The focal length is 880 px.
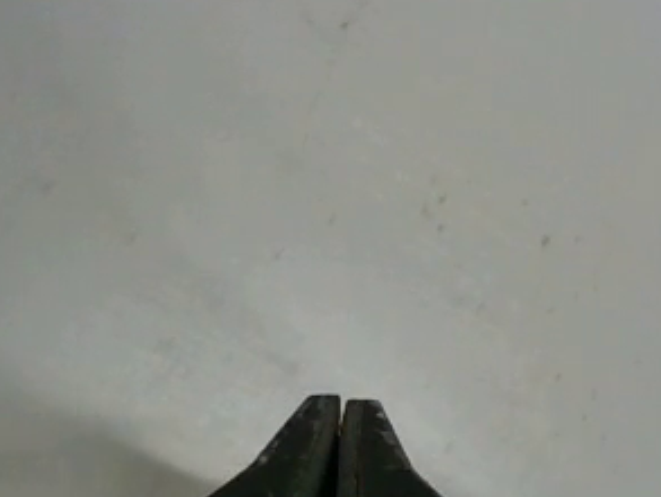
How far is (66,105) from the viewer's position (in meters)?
0.227

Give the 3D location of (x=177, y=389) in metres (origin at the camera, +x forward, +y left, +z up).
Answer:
(0.227, 0.039, -0.037)

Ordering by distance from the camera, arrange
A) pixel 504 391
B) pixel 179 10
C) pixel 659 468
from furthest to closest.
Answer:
pixel 659 468, pixel 504 391, pixel 179 10

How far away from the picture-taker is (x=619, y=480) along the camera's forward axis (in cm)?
28.0

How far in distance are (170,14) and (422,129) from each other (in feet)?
0.263

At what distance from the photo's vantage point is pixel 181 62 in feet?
0.791

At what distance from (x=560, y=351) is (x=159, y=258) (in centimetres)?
13.1

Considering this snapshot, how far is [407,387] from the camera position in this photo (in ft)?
0.833

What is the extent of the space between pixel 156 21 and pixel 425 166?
0.284 ft

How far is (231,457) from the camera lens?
9.05 inches

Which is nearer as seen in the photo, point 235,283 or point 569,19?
point 235,283

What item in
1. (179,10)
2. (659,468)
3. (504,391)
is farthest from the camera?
(659,468)

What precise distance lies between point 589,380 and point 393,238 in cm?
8.3

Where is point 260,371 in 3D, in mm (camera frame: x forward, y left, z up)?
(237, 19, -33)

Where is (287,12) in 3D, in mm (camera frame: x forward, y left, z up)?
(256, 12, 66)

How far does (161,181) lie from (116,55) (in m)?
0.034

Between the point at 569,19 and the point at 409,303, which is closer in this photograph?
the point at 409,303

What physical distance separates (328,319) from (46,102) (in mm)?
92

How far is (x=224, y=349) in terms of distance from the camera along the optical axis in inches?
9.19

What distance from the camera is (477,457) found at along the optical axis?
0.260 metres

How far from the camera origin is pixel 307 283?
0.808ft

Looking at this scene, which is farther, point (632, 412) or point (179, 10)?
point (632, 412)

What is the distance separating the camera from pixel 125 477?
0.218m
